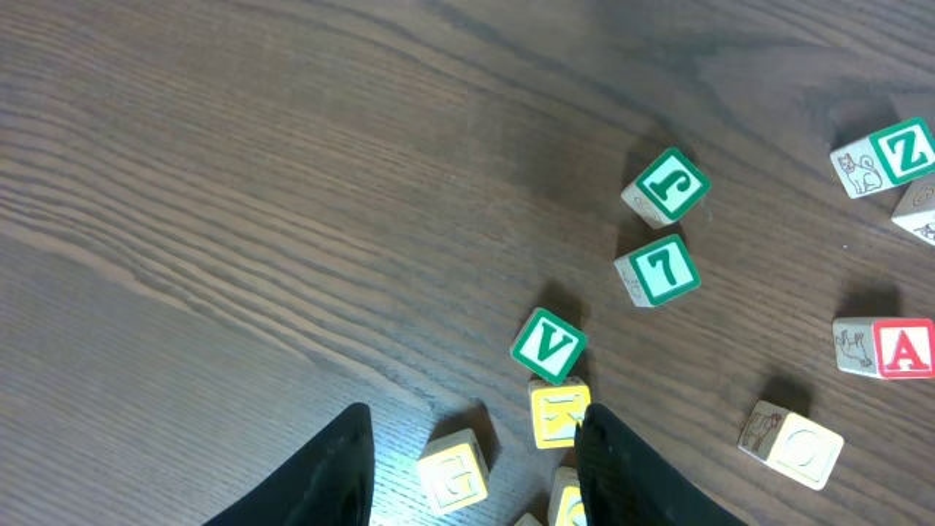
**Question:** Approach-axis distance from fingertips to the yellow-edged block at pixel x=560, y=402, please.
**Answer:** 117 mm

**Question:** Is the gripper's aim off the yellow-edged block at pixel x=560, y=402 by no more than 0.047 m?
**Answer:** no

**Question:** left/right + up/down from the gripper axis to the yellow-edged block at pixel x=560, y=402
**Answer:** 47 mm right, then 100 mm down

